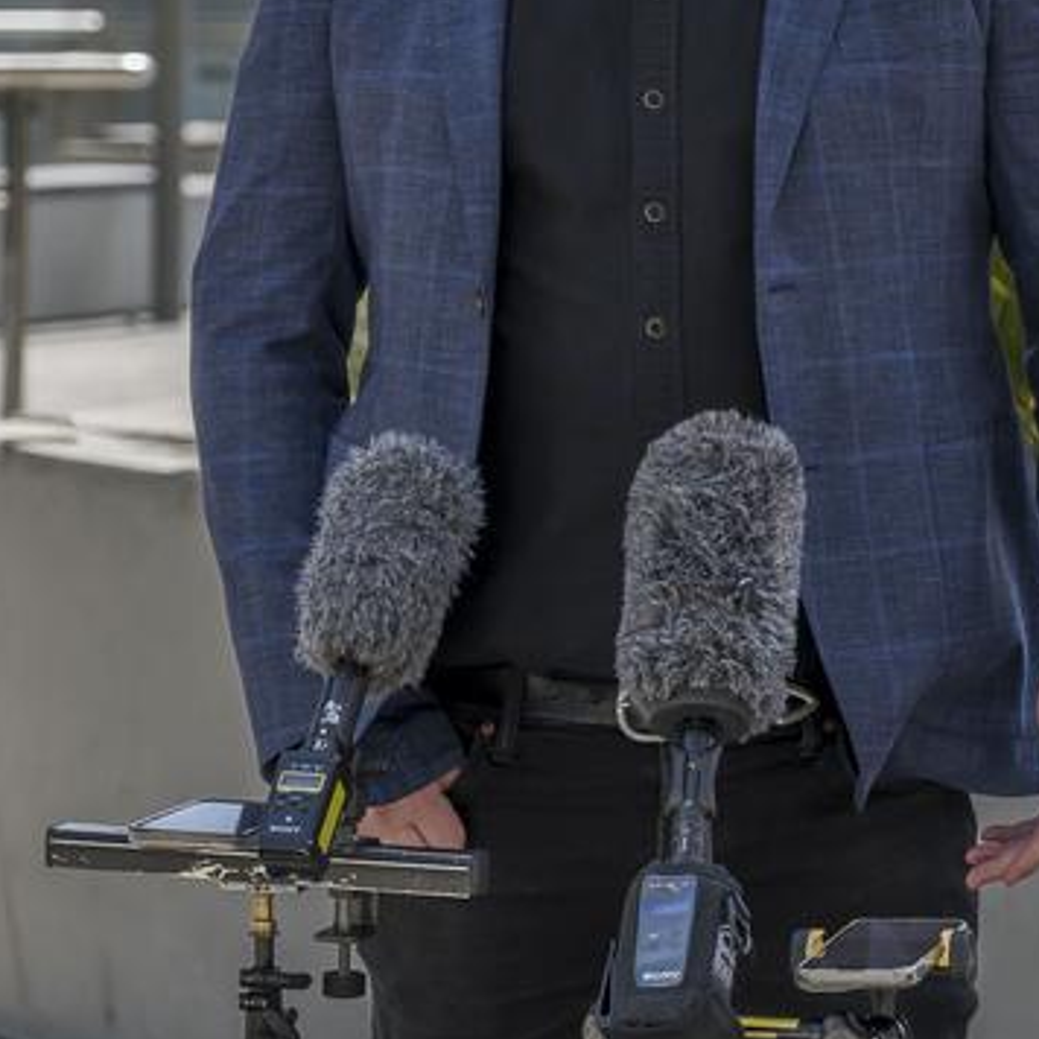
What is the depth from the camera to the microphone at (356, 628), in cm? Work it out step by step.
Opposite edges: (434, 439), (270, 874)
True size across the line of sight ~ 33.0 cm
Size in the image = sqrt((434 - 270)**2 + (874 - 439)**2) = 465 px
Focal length ~ 3280 px
Distance from the camera = focal length * true size / size in the image = 3280 * 33.0 / 465 = 232.8 cm
